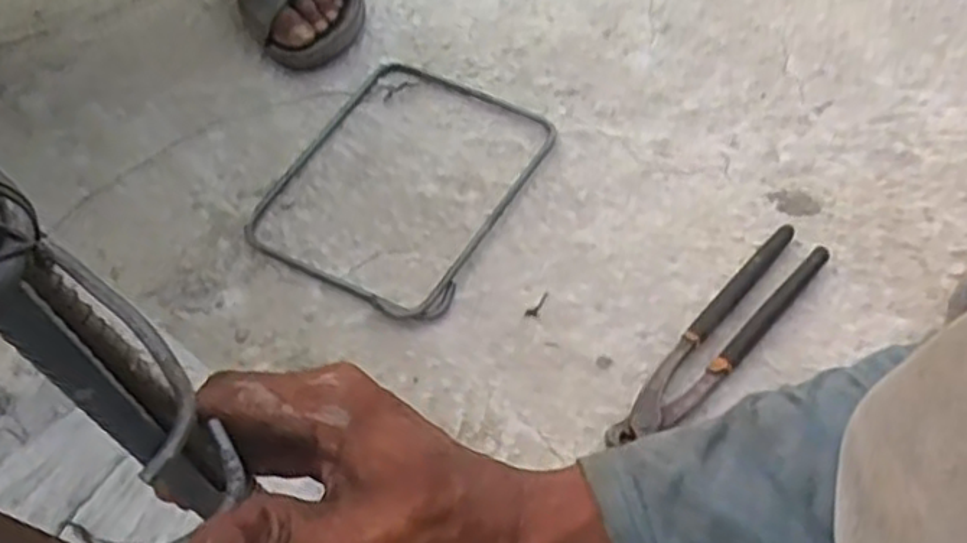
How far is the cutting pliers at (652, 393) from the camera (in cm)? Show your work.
Edges: (793, 230), (606, 445)
Actual span across the view: about 20.2 cm
Apparent span = sqrt((793 - 606)^2 + (445 - 230)^2) = 285 px
Focal length: about 870 px
Depth = focal length * actual span / apparent span = 870 * 20.2 / 285 = 61.7 cm
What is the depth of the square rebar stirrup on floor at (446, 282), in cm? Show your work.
Edges: (464, 84), (334, 287)
Actual span across the view: about 19.1 cm
Apparent span = sqrt((464 - 334)^2 + (287 - 84)^2) = 241 px
Depth = focal length * actual span / apparent span = 870 * 19.1 / 241 = 69.0 cm
